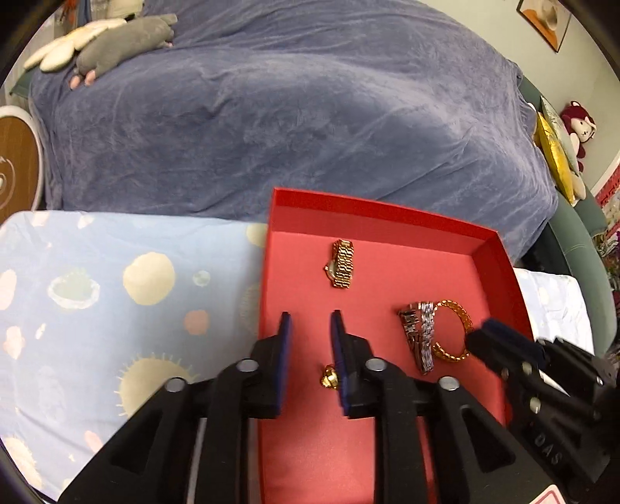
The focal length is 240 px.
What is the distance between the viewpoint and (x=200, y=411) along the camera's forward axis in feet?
0.21

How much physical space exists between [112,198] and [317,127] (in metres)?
0.70

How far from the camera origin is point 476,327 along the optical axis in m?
0.19

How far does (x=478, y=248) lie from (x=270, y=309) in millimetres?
235

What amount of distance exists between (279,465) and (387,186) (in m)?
0.65

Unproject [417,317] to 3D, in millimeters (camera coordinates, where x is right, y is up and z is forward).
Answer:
(84, -45, 174)

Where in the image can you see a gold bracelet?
[453, 330]

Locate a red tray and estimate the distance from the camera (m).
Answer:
(384, 217), 0.191 m

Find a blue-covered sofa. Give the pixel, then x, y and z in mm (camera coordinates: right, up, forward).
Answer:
[310, 115], at (-4, 345, 499)

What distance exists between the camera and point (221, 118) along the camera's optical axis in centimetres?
48.7

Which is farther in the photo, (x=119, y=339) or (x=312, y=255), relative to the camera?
(x=312, y=255)

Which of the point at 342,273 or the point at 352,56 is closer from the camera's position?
the point at 342,273

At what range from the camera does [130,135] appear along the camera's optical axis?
0.47 m

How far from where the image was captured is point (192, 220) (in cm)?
19.4

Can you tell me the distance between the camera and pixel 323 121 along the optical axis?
509 mm

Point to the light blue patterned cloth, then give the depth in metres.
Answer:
(116, 295), 0.140 metres

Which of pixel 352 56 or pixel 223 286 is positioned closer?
pixel 223 286

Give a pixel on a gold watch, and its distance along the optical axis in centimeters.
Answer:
(342, 264), 18.4 centimeters

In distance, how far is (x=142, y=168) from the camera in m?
0.55

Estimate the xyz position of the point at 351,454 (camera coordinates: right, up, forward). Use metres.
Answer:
(0.027, -0.132, 0.122)

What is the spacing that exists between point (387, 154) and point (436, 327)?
512mm

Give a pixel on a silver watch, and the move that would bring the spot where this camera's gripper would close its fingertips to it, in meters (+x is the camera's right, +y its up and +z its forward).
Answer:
(420, 335), offset (0.084, -0.022, 0.034)

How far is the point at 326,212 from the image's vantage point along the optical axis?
0.606 feet
